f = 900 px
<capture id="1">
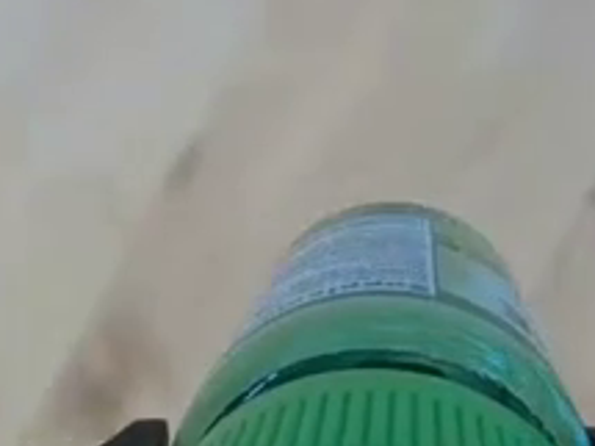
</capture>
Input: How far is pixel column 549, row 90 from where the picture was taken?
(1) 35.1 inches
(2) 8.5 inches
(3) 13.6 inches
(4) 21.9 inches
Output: (3)
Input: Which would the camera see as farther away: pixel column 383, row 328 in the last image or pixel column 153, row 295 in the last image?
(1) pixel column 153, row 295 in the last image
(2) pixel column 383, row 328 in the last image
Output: (1)
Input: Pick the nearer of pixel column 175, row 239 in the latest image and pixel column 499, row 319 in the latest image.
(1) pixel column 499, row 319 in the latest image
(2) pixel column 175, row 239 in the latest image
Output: (1)
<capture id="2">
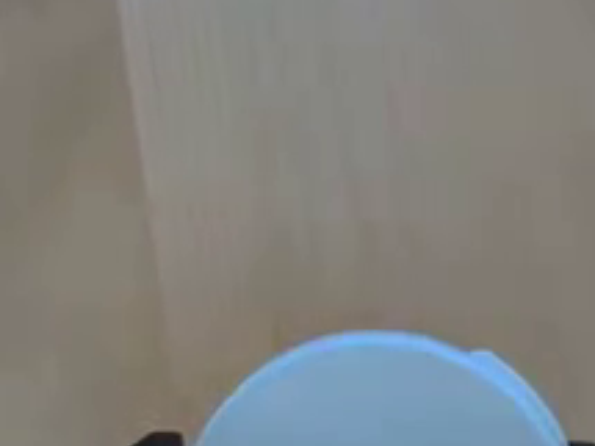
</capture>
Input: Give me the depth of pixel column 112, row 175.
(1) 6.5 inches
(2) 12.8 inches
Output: (1)
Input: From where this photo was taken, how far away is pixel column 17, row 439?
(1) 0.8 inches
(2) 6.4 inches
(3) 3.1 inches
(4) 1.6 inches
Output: (2)
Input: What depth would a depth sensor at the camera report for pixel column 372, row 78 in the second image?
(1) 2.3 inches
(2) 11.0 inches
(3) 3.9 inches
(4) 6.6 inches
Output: (4)
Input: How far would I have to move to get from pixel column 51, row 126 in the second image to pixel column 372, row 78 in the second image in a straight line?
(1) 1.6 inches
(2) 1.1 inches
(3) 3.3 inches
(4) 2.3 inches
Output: (4)
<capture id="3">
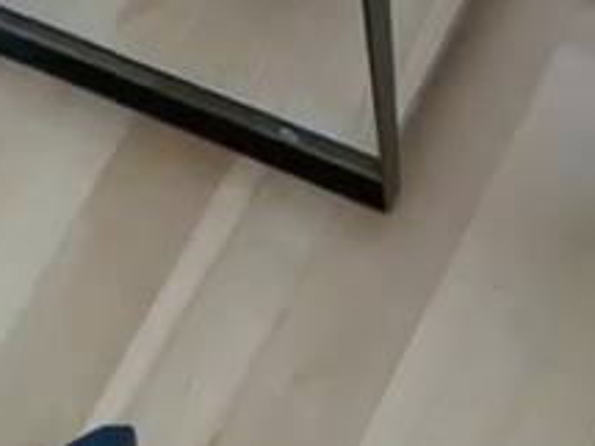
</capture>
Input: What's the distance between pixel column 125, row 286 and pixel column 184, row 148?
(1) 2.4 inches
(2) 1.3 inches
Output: (1)
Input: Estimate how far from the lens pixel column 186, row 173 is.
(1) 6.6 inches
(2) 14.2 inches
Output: (2)
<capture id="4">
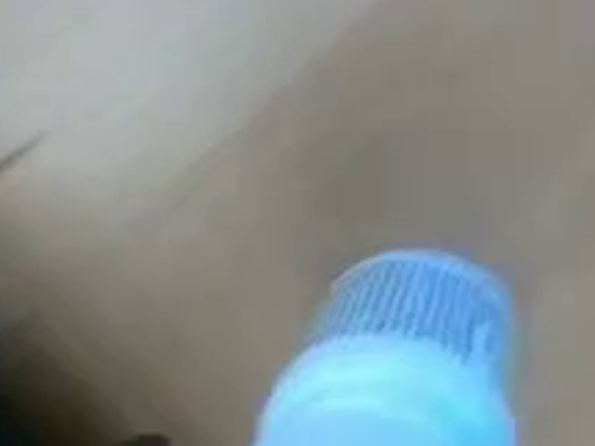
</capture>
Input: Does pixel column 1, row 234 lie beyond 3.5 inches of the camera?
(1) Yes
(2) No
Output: (1)
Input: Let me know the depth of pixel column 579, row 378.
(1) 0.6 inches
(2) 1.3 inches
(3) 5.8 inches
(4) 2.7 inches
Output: (3)
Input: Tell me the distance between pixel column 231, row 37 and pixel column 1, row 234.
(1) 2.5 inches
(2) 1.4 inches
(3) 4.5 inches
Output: (1)
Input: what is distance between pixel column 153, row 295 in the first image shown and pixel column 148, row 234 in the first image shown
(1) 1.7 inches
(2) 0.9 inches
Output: (2)
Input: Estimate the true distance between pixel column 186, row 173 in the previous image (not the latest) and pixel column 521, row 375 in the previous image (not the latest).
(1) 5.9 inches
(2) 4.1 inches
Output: (1)
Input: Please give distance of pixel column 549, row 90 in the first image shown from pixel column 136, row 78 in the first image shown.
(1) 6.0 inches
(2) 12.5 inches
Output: (1)
